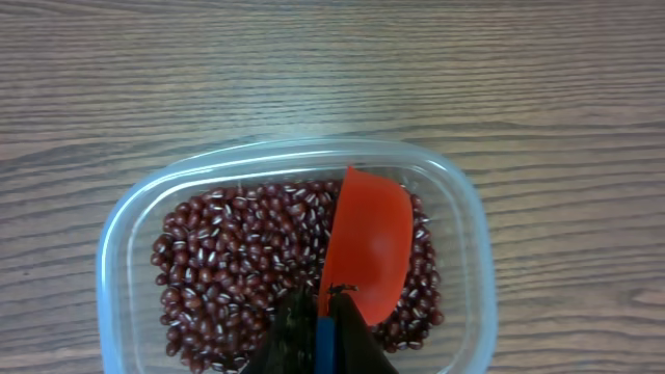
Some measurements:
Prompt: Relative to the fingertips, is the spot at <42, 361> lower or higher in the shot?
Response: The spot at <42, 361> is lower in the shot.

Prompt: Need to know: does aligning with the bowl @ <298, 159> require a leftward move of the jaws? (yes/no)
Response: Yes.

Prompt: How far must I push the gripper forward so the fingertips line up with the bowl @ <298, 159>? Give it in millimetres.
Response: Close to 58 millimetres.

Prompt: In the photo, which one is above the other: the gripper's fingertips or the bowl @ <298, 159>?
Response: The bowl @ <298, 159> appears above the gripper's fingertips in the photo.

